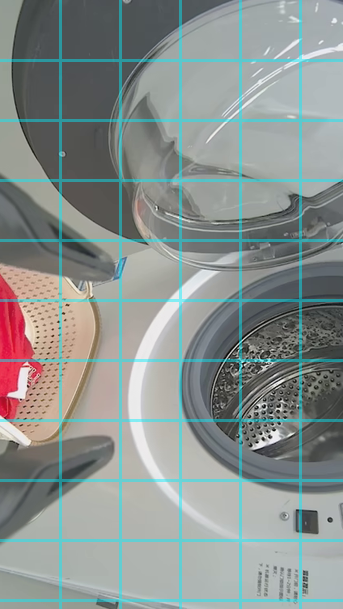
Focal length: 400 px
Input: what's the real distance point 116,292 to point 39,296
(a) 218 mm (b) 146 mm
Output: (b)
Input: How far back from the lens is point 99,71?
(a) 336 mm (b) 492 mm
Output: (a)
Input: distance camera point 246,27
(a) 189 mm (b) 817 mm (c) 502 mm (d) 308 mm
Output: (d)
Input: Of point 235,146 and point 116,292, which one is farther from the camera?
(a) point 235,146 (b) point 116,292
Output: (b)
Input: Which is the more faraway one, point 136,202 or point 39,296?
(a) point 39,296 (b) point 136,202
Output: (a)
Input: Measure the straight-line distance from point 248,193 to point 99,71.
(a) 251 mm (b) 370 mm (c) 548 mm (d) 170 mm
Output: (d)
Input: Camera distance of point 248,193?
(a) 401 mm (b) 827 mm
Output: (a)
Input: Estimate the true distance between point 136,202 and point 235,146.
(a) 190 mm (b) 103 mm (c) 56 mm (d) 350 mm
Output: (b)
